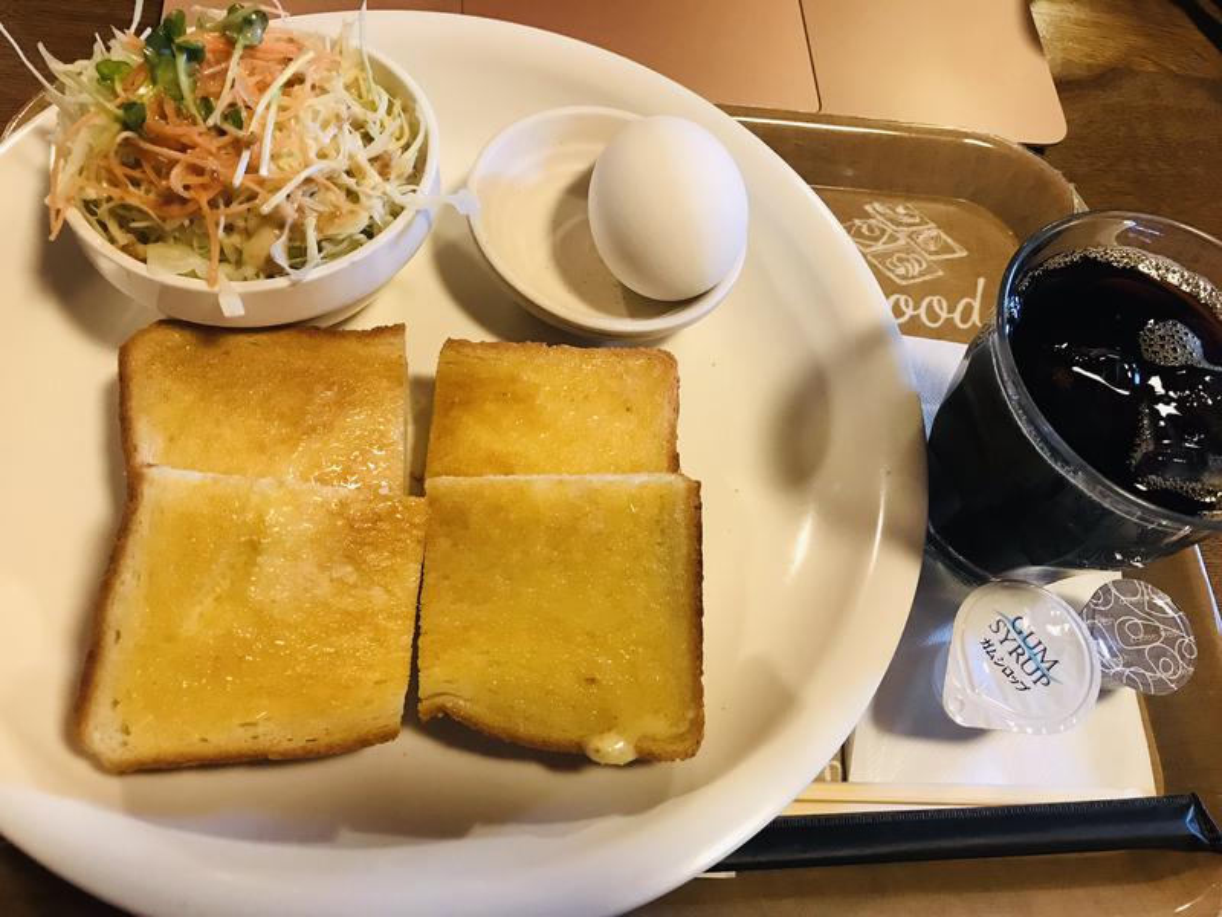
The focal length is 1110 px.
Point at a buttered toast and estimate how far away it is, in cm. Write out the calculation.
Location: (251, 621)
Edges: (80, 697), (422, 547)
Size in the image = sqrt((422 - 80)^2 + (697 - 547)^2) = 373 px
Actual size: about 8.1 cm
Distance = focal length * actual size / size in the image = 1110 * 8.1 / 373 = 24.1 cm
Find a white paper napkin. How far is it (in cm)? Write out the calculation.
Location: (984, 755)
Edges: (906, 338), (1034, 787)
Size in the image = sqrt((1034 - 906)^2 + (787 - 338)^2) = 467 px
Actual size: about 11.6 cm
Distance = focal length * actual size / size in the image = 1110 * 11.6 / 467 = 27.6 cm
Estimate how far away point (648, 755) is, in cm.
24.6
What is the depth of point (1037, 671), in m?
0.276
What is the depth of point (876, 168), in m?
0.356
